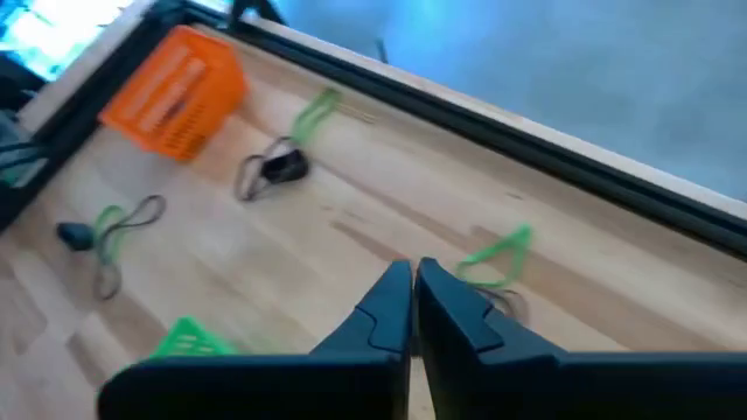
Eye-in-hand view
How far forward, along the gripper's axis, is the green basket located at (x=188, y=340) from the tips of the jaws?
Approx. 16.4 centimeters.
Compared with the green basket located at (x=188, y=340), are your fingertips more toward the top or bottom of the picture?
Top.
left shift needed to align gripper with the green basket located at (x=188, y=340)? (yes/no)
yes
